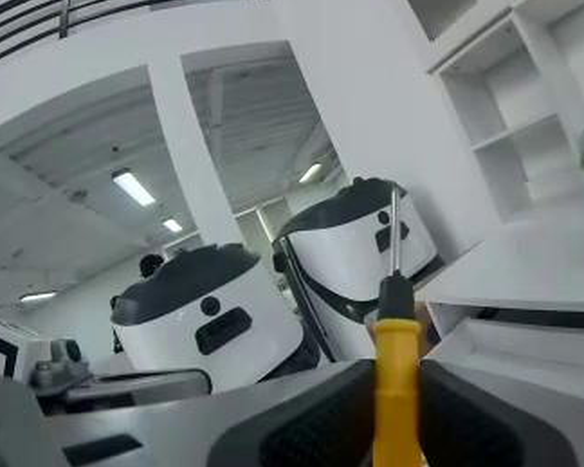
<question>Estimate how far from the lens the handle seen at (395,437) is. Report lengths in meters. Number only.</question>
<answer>0.087</answer>
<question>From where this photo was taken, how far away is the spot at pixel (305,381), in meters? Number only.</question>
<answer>0.089</answer>
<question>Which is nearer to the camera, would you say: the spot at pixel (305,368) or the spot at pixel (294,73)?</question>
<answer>spot at pixel (305,368)</answer>
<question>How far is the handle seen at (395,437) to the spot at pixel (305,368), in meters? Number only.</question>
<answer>0.853</answer>
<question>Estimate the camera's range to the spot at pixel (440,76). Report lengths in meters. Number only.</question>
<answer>0.611</answer>
